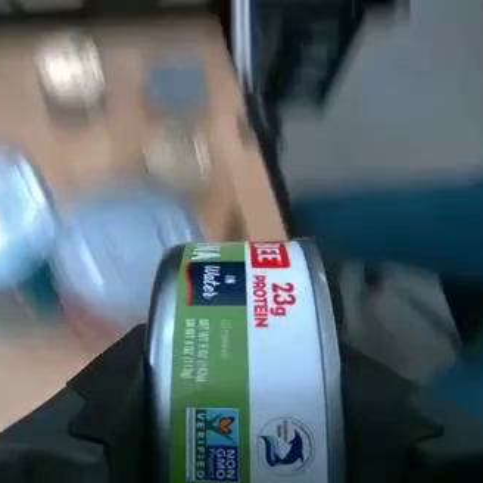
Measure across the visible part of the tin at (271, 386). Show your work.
Real span ≈ 3.2 cm
Opposite edges: (150, 390), (341, 384)
Apparent span = √((341 − 150)² + (390 − 384)²) = 191 px
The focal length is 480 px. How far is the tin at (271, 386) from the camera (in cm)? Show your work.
Distance = focal length × real span ÷ apparent span = 480 × 3.2 ÷ 191 = 8.0 cm
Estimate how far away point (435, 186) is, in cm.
69.9
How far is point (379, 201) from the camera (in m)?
0.68
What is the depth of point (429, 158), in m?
1.75
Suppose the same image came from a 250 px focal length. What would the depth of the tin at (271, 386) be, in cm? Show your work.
Distance = focal length × real span ÷ apparent span = 250 × 3.2 ÷ 191 = 4.2 cm
